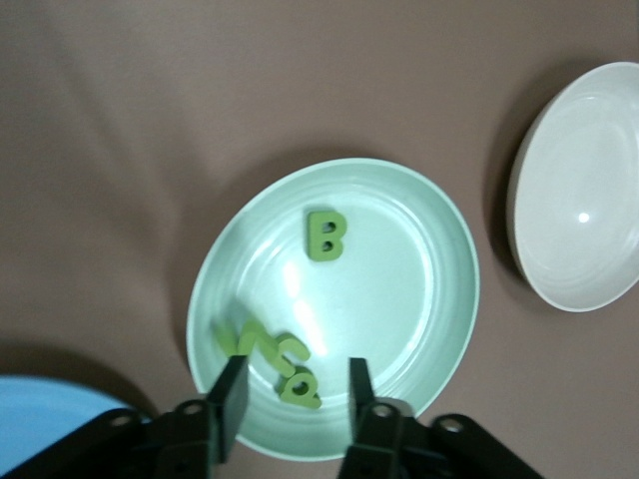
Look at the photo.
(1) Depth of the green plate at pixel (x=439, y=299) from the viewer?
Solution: 28.6 cm
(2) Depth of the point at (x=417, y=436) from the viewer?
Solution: 11.1 cm
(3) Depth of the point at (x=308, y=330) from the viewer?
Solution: 25.7 cm
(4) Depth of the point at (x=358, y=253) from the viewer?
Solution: 25.9 cm
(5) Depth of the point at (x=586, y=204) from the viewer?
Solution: 33.5 cm
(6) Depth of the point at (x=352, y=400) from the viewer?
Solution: 13.1 cm
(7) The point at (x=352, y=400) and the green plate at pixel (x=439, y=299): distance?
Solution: 17.3 cm
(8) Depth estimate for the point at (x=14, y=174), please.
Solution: 18.5 cm
